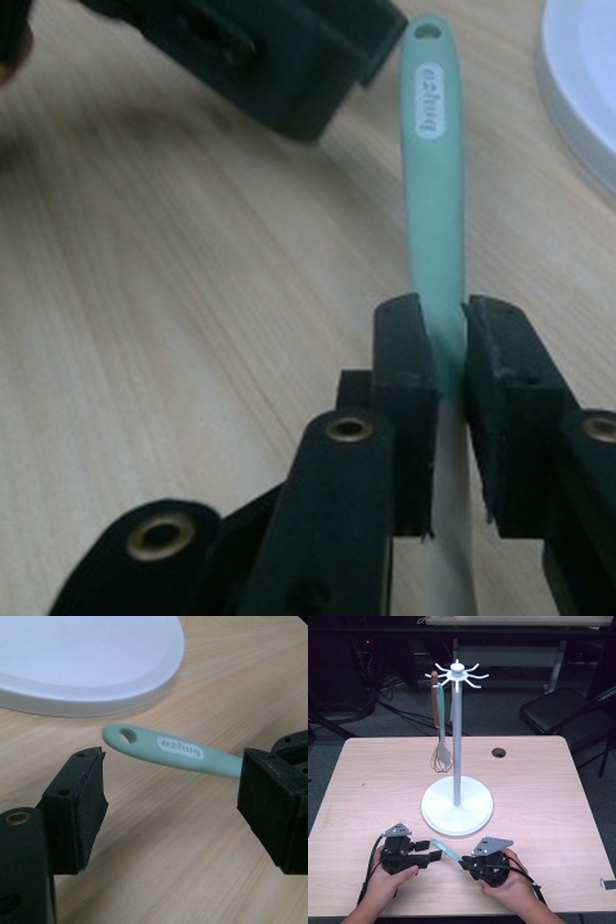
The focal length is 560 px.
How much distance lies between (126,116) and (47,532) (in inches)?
5.83

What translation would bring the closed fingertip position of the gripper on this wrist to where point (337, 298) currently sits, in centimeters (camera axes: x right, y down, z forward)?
(-1.8, -1.1, 4.5)

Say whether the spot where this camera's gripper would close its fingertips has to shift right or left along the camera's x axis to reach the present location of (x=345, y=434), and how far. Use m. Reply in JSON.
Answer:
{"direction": "left", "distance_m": 0.022}

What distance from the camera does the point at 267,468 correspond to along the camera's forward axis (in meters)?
0.133

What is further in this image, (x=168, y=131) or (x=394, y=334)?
(x=168, y=131)

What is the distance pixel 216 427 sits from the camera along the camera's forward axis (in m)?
0.142

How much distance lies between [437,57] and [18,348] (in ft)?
0.447

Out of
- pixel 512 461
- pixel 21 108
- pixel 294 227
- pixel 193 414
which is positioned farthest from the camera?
pixel 21 108

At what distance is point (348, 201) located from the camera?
0.174 metres

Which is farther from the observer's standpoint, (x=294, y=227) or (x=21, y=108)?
(x=21, y=108)

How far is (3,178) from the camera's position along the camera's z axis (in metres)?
0.212

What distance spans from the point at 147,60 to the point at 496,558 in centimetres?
22.5

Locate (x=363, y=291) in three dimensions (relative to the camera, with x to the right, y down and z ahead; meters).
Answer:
(0.016, -0.005, 0.155)

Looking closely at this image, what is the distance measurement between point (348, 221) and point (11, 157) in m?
0.131

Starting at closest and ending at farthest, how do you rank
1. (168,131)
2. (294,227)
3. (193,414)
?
(193,414) < (294,227) < (168,131)

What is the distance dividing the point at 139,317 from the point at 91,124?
3.76 inches

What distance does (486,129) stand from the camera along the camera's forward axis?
18.0cm

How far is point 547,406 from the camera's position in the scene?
0.068 meters

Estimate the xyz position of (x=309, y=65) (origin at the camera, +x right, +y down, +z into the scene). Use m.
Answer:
(0.001, -0.048, 0.112)

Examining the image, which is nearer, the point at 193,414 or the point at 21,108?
the point at 193,414

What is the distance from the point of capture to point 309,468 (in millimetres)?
63

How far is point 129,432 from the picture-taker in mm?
146

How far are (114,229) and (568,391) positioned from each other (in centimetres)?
15.4

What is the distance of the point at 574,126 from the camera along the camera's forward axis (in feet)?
0.532

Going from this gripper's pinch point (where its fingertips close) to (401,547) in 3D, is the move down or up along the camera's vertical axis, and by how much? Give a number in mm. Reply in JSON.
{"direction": "down", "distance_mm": 35}

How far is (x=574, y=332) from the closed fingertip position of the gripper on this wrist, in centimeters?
4.8

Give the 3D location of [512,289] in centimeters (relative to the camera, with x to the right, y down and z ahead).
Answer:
(5.5, -0.5, 14.5)
